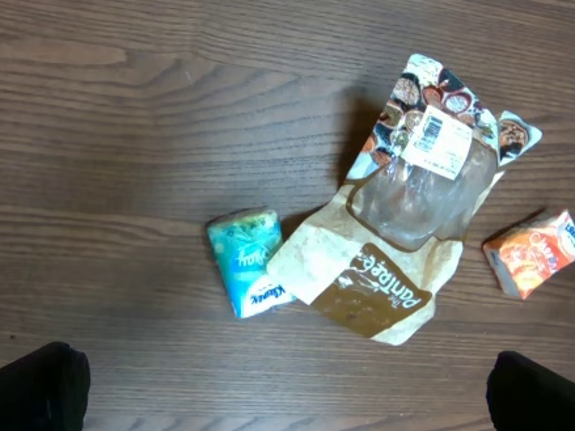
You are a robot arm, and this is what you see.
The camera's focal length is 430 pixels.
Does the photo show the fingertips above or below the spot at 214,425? above
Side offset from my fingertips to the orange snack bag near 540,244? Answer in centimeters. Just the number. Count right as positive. +21.3
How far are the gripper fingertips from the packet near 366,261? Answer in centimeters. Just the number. 21.8
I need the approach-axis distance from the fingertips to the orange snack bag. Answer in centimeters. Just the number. 23.8
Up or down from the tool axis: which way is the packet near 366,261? down
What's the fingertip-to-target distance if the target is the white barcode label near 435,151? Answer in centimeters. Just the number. 24.0
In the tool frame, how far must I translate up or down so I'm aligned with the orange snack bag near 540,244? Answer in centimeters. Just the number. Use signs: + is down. +10.2
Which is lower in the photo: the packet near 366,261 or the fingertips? the fingertips
